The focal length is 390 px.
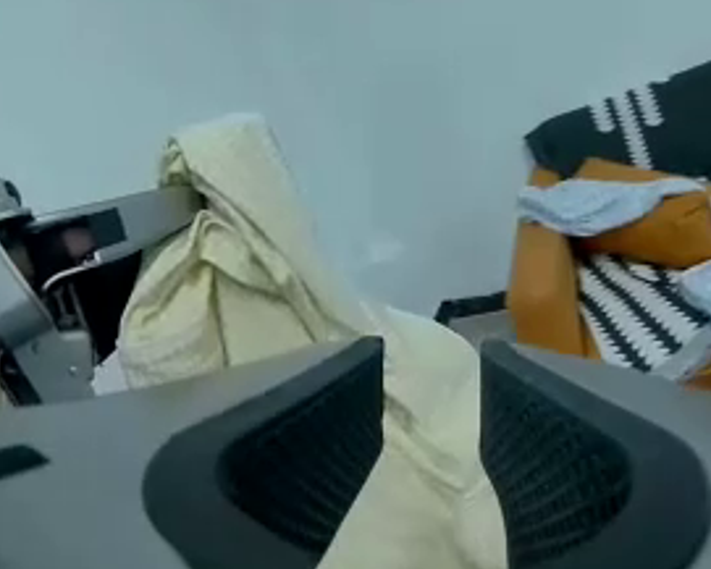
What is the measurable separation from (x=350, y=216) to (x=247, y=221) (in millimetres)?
1236

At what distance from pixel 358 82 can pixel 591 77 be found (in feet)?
2.37

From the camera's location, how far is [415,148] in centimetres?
120.0

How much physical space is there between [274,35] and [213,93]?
0.29 meters

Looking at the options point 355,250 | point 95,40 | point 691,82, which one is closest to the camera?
point 691,82

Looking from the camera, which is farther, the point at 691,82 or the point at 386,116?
the point at 386,116

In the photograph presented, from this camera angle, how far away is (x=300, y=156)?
4.619 ft

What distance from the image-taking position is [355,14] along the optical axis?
1.03 metres

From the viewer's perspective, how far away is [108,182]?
92.6cm

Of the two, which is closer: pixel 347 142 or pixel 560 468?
pixel 560 468

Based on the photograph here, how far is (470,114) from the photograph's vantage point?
41.67 inches

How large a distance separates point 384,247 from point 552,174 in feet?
2.28

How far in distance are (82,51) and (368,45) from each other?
32.19 inches

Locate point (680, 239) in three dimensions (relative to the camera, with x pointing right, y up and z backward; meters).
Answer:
(0.558, 0.042, -0.556)

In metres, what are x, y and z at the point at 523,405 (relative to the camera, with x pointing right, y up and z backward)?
(0.038, -0.030, -0.092)

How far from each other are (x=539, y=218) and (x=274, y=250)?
64.7cm

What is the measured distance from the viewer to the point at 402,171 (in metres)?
1.27

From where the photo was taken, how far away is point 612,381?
0.08 m

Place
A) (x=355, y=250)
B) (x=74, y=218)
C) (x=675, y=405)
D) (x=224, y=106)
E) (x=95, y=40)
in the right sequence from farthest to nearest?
(x=355, y=250)
(x=224, y=106)
(x=95, y=40)
(x=74, y=218)
(x=675, y=405)

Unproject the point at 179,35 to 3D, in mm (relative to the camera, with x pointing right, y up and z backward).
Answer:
(-600, 744, -1082)

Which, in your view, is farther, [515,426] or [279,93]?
[279,93]

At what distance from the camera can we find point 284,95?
1297 millimetres

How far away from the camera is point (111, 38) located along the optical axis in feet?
3.00
